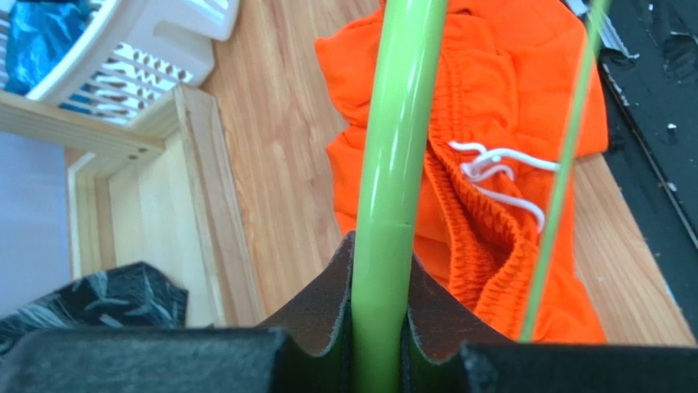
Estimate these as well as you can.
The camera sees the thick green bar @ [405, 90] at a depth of 3.4 inches.
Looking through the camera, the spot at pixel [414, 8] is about 3.3 inches away.
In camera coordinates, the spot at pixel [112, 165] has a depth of 25.8 inches.
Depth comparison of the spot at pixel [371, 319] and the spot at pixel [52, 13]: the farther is the spot at pixel [52, 13].
